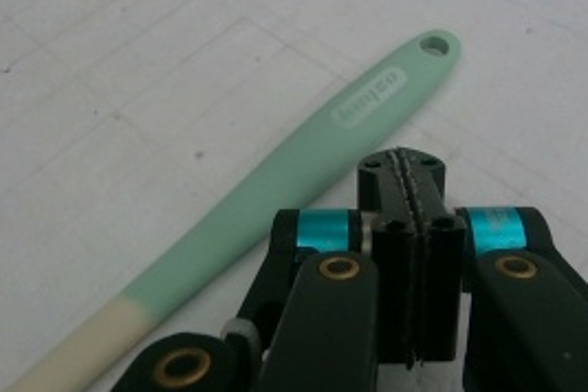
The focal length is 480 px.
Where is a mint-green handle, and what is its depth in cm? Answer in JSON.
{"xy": [353, 124], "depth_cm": 12.1}
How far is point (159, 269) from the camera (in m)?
0.11
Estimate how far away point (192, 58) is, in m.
0.14
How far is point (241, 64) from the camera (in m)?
0.14
